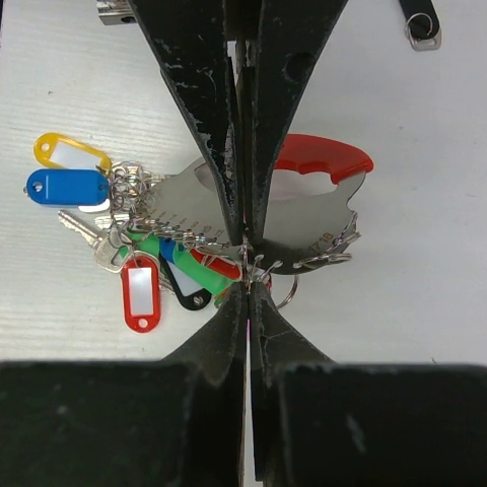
- Which side of the red tag near (140,278) needs a block so the red handle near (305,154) can't slide sideways into it, right or left, from the camera's view?
- Right.
- A vertical line sweeps across the photo from left to right. Which does it reach last, the red tag near (140,278) or the red handle?
- The red handle.
